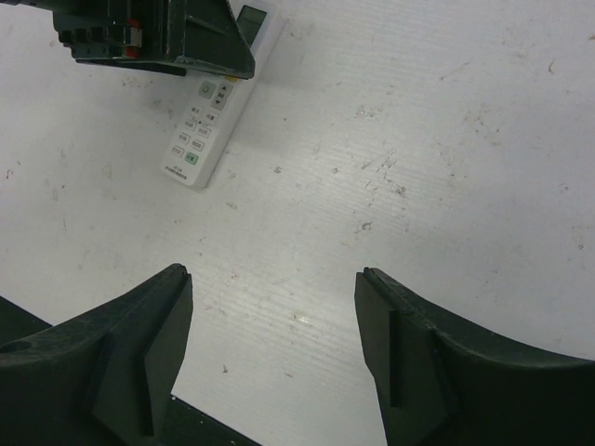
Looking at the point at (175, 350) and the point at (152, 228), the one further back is the point at (152, 228).
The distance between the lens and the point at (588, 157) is 255 mm.
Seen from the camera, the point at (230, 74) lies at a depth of 265 mm.
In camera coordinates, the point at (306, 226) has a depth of 296 mm.
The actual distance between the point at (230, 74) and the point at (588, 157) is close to 232 mm.
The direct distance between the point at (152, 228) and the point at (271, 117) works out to 131 mm.
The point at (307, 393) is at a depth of 287 mm.
